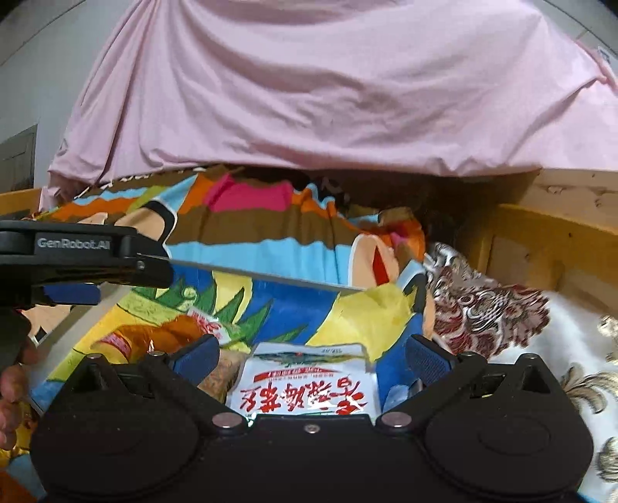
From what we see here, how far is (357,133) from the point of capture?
424 mm

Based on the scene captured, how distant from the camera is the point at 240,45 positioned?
1.569ft

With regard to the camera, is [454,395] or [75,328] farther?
[75,328]

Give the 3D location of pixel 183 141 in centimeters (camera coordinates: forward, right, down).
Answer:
(51.7, -26.8, -26.1)

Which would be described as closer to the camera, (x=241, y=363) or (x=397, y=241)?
(x=241, y=363)

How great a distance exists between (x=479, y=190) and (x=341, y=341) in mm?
411

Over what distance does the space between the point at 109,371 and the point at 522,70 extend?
0.602m

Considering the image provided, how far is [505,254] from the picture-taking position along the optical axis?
393 mm

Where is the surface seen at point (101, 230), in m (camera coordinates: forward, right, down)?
(0.096, -0.088, -0.015)

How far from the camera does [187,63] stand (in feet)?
1.813

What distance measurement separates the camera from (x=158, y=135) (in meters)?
0.542

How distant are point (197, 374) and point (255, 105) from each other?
1.707 feet

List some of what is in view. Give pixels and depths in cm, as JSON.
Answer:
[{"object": "white pickle packet", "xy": [305, 387], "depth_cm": 16.8}]

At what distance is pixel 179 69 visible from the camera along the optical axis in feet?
1.861

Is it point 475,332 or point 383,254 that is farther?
point 383,254

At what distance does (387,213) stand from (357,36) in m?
0.335

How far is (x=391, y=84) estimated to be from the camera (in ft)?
1.225

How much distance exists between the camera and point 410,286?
0.997 feet
